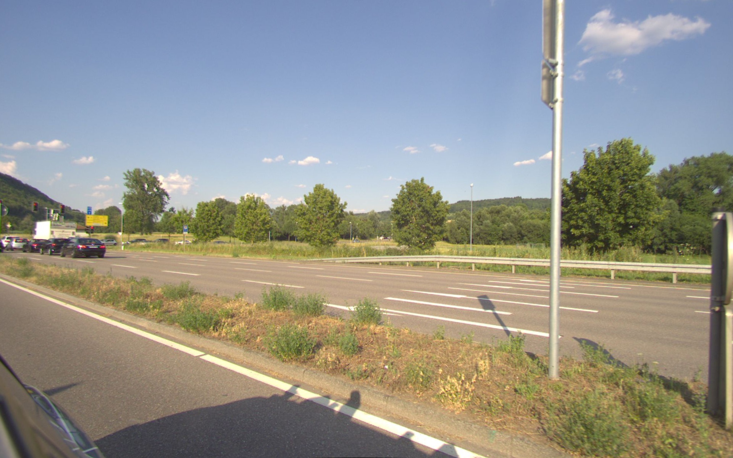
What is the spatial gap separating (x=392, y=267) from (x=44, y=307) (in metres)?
17.1

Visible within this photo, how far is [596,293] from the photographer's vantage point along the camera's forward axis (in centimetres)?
1175

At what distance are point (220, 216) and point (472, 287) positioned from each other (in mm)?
62657

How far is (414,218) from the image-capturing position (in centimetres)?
3883

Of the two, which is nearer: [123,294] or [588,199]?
[123,294]

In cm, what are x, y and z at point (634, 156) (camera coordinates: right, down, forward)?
(1869, -474, 2603)

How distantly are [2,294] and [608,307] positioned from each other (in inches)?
592

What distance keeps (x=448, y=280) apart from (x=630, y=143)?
20.5m

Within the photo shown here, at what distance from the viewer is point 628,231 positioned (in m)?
27.2

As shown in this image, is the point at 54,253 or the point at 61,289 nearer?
the point at 61,289

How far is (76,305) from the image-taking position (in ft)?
26.0

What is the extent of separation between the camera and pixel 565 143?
10.4 ft

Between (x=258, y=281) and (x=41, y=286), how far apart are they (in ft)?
19.5

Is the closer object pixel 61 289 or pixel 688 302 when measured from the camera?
pixel 61 289

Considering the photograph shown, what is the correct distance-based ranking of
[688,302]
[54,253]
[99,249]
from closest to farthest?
1. [688,302]
2. [99,249]
3. [54,253]

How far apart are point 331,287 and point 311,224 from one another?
123 feet

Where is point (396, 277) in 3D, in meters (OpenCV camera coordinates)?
(1.56, 2.14, 16.92)

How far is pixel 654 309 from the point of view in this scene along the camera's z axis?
858 cm

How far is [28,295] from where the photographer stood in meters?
9.40

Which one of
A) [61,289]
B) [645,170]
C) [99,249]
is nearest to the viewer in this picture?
[61,289]

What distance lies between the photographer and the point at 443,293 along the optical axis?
1101 cm

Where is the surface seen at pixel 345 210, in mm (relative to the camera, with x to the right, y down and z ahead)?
(-1930, -2130, 47993)

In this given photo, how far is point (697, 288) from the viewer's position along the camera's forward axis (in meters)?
13.5
